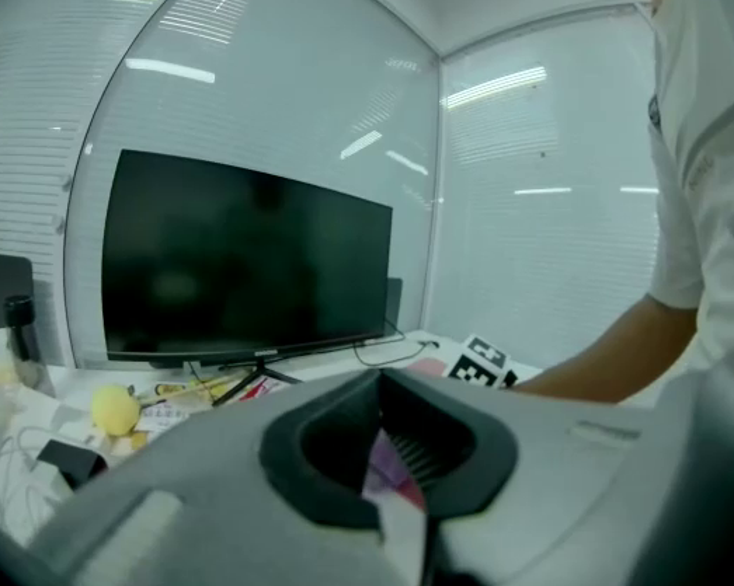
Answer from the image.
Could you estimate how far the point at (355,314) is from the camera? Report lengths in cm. Its depth is about 57.1 centimetres.
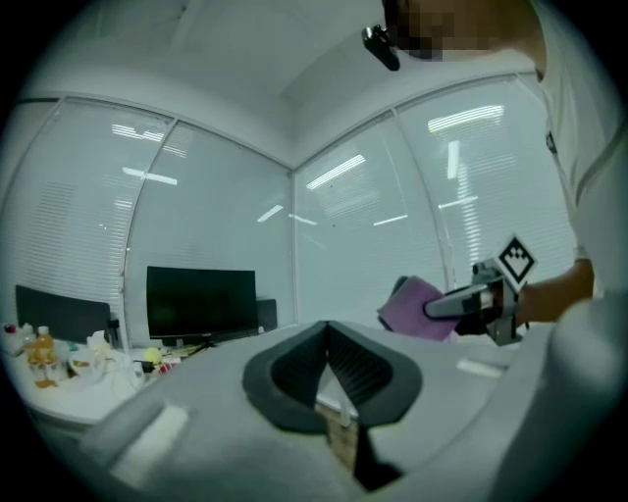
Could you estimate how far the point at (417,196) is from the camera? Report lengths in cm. Its depth is about 79.2 centimetres.
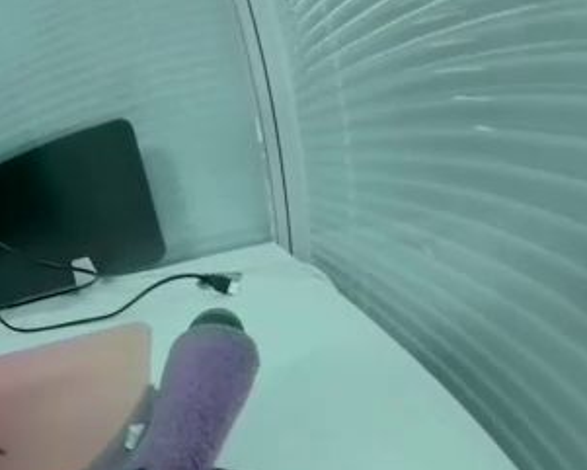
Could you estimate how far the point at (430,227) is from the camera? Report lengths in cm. Its depth is about 31.1 centimetres.
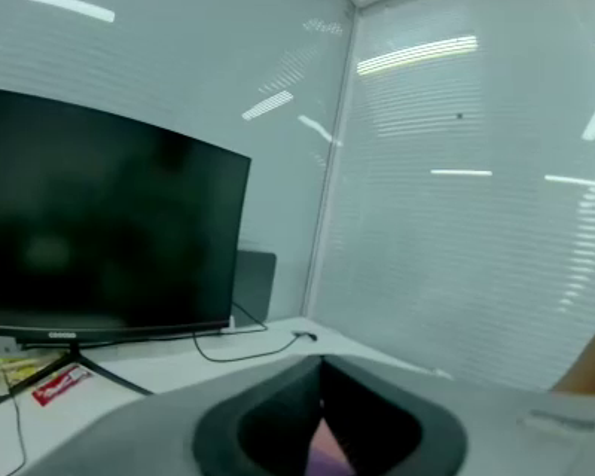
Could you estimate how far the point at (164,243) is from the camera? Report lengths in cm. Its depth is about 38.2 centimetres.
